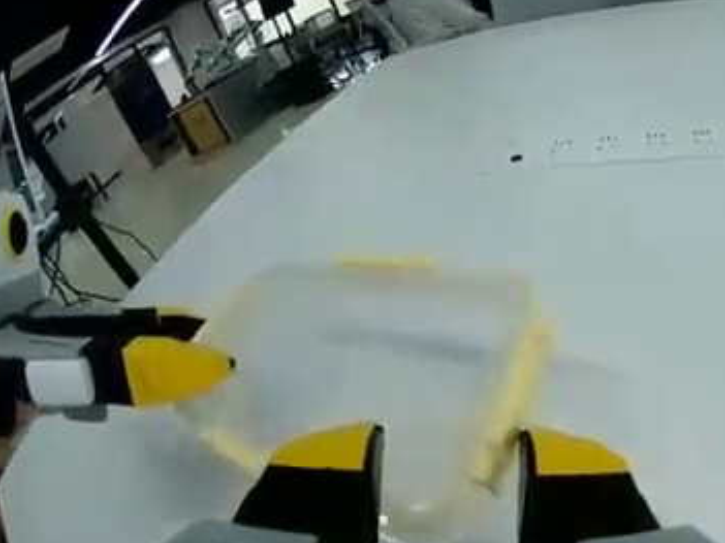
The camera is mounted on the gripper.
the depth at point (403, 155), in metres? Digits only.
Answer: 0.462
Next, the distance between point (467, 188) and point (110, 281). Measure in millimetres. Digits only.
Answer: 3035
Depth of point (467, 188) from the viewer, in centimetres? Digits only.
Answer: 35.1
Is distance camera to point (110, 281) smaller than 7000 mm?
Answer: Yes.
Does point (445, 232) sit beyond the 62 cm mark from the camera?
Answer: No.
